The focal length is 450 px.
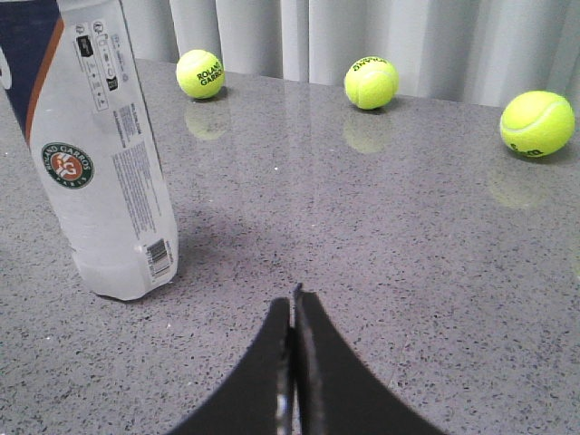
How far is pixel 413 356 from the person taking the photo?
0.278 meters

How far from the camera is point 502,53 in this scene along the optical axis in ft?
1.899

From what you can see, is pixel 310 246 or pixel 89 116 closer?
pixel 89 116

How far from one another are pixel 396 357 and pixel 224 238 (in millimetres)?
174

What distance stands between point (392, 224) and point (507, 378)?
15.8 centimetres

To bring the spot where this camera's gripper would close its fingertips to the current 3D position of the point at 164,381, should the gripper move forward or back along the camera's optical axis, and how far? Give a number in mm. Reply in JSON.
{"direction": "forward", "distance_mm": 154}

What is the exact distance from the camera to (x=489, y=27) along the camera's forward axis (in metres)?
0.580

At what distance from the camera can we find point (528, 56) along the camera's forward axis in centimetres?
56.5

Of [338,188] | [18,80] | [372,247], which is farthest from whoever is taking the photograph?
[338,188]

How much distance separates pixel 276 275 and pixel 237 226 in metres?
0.075

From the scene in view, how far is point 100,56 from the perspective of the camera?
0.769 ft

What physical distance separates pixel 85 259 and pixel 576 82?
0.600 meters

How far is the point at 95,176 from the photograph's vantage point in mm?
265

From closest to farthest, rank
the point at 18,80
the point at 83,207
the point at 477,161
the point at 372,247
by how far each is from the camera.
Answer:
the point at 18,80 → the point at 83,207 → the point at 372,247 → the point at 477,161

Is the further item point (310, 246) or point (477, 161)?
point (477, 161)

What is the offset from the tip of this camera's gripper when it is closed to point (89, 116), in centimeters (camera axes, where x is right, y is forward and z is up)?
(-11.1, 12.8, 8.1)

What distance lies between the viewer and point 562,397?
252 mm

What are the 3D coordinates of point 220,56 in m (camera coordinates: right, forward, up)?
(-0.116, 0.783, 0.263)

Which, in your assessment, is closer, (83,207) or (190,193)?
(83,207)

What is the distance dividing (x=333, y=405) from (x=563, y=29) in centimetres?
63.2

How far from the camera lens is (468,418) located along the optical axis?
0.244 m

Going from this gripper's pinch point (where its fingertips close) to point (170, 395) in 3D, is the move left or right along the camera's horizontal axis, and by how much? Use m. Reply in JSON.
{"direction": "left", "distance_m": 0.071}

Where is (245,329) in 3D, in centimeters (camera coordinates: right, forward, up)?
(-2.8, 30.1, -8.2)

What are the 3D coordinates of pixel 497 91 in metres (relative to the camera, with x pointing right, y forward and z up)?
(0.281, 0.603, 0.154)

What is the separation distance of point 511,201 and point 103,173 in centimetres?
34.8

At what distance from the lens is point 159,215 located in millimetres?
305

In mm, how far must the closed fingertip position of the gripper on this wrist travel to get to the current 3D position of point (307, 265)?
235
